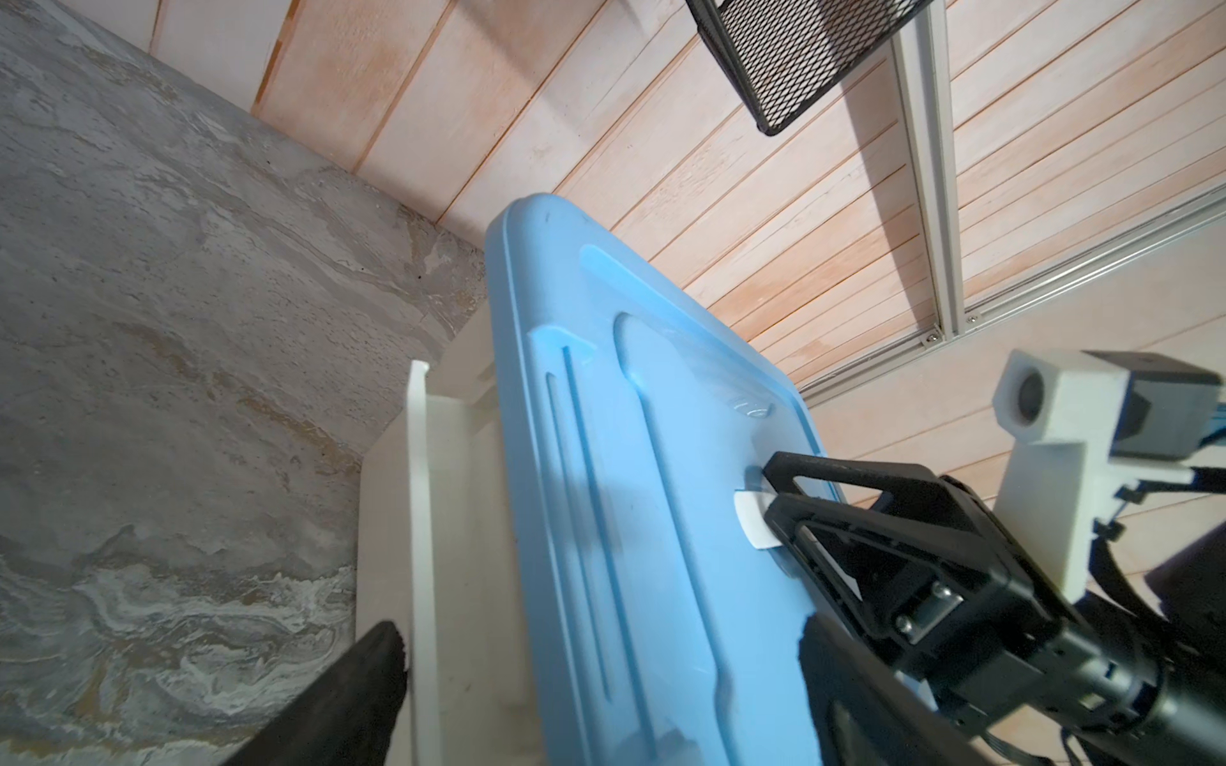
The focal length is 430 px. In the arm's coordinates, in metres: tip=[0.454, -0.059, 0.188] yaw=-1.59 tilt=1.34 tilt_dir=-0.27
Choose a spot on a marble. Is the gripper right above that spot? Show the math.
Marble: at (227, 296)
Spot straight below the gripper: (596, 643)
Offset right in the picture ≈ -0.117 m
Offset up in the picture ≈ 0.173 m
Picture right, in the arm's axes = (cos(yaw), sin(yaw)) = (cos(-1.59), sin(-1.59)) = (-0.019, -1.000)
Picture up, in the arm's axes = (-sin(yaw), cos(yaw)) = (1.000, -0.019)
Move = offset right × picture right + offset up × picture up = -0.117 × (-0.019, -1.000) + 0.173 × (1.000, -0.019) = (0.175, 0.114) m
Goal = tip + move = (0.454, -0.059) + (0.175, 0.114) = (0.629, 0.055) m
Length of the move = √(0.175² + 0.114²) = 0.209 m
Lined up (within 0.02 m)? 0.209 ≥ 0.02, so no
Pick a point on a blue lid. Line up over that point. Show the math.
Blue lid: at (649, 413)
Spot straight below the gripper: (596, 643)
Offset right in the picture ≈ 0.024 m
Offset up in the picture ≈ 0.074 m
Picture right, in the arm's axes = (cos(yaw), sin(yaw)) = (cos(-1.59), sin(-1.59)) = (-0.019, -1.000)
Picture up, in the arm's axes = (-sin(yaw), cos(yaw)) = (1.000, -0.019)
Move = offset right × picture right + offset up × picture up = 0.024 × (-0.019, -1.000) + 0.074 × (1.000, -0.019) = (0.074, -0.025) m
Goal = tip + move = (0.454, -0.059) + (0.074, -0.025) = (0.528, -0.084) m
Length of the move = √(0.074² + (-0.025)²) = 0.078 m
Lined up before the move (within 0.02 m)? 0.078 ≥ 0.02, so no
